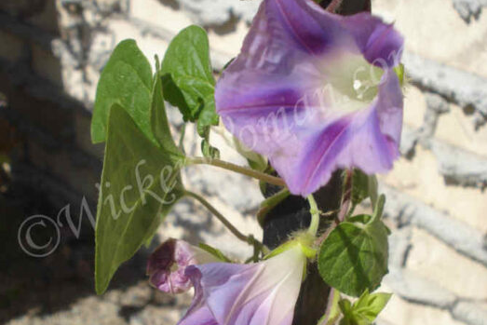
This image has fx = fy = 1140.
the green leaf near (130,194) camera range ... 0.371 metres
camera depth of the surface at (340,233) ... 0.386 metres
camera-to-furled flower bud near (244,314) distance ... 0.389 metres
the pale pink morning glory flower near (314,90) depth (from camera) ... 0.361 metres
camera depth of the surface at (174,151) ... 0.405 metres
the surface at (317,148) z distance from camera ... 0.347 metres
